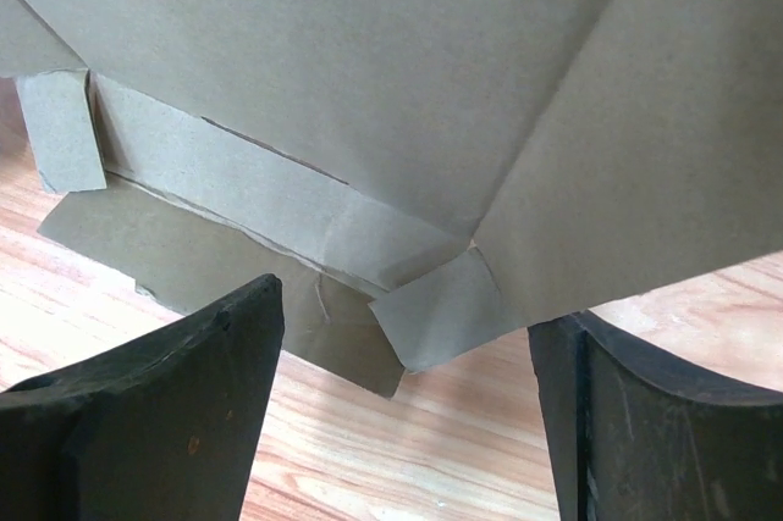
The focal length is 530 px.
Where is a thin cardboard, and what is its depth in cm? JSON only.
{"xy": [54, 99], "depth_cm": 16.2}
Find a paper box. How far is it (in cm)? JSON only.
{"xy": [492, 129], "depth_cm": 9.4}
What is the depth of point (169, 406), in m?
0.084
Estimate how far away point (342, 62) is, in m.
0.098
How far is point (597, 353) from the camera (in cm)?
9.0
